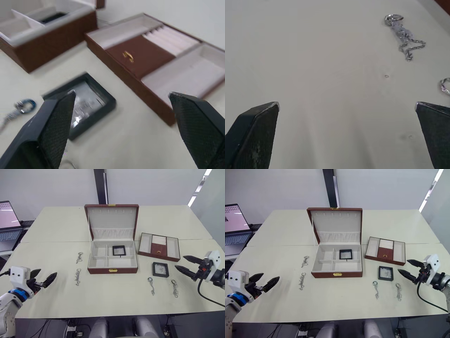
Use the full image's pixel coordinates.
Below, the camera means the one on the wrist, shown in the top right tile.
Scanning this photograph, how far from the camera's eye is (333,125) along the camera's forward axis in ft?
0.493

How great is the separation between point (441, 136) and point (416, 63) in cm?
12.1

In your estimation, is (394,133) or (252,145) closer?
(252,145)

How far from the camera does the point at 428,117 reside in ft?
0.296

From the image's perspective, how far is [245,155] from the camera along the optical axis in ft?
0.201

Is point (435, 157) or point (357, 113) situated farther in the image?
point (357, 113)

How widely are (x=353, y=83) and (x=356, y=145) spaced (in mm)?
56

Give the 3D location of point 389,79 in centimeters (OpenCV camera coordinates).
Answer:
(4.6, -0.4, 17.8)

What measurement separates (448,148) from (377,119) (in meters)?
0.079

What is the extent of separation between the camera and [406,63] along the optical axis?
7.50 inches

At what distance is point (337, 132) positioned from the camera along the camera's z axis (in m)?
0.147

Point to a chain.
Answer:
[402, 35]

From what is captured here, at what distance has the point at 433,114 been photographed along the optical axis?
0.086 meters

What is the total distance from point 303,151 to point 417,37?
0.162m

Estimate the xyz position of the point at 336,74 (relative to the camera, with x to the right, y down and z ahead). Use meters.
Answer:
(-0.001, -0.009, 0.183)

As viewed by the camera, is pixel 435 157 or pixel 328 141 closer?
pixel 435 157

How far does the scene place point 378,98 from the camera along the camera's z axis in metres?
0.165

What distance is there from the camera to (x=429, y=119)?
8.9 centimetres
